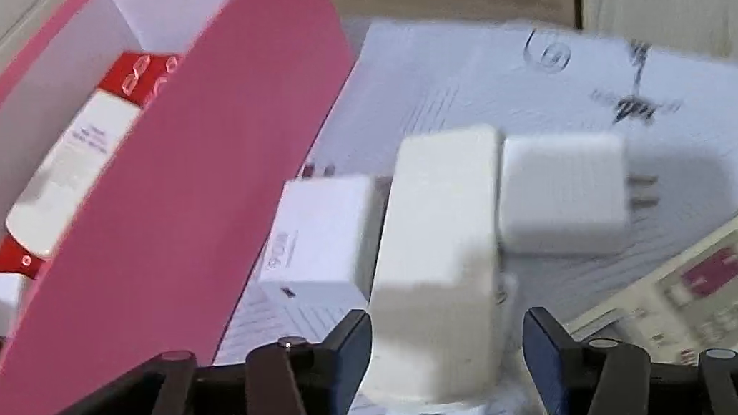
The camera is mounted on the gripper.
Q: Looking at the white charger seen at (565, 192), how wide is it (m)?
A: 0.055 m.
Q: What's the 3D distance the box seen at (148, 273) to the white charger seen at (565, 192) (m)?
A: 0.177 m.
